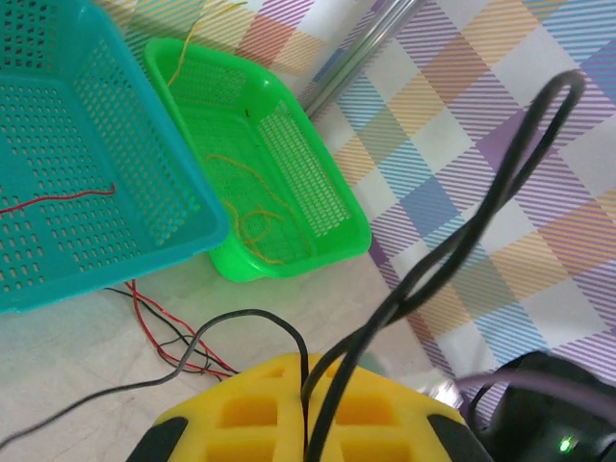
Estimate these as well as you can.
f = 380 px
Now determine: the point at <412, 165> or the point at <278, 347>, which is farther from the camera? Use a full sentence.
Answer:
Of the pair the point at <412, 165> and the point at <278, 347>, the one farther out is the point at <412, 165>.
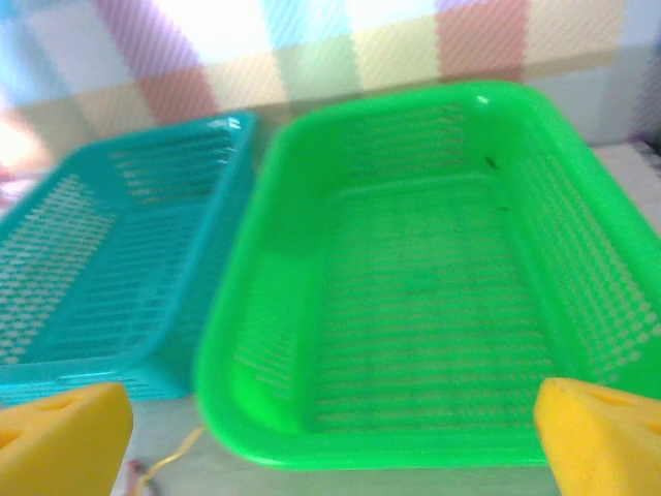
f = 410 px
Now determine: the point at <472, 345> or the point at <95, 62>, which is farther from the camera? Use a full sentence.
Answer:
Of the pair the point at <472, 345> and the point at <95, 62>, the one farther out is the point at <95, 62>.
